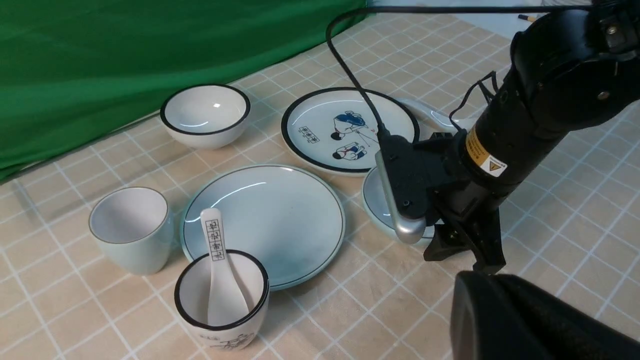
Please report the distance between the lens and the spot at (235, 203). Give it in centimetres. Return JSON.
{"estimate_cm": 53.1}
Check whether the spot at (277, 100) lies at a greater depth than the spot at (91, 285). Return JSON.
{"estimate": true}
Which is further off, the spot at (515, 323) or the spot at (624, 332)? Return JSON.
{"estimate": "spot at (624, 332)"}
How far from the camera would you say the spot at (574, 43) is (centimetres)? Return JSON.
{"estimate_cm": 26.4}
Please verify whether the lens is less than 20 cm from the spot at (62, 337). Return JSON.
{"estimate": false}
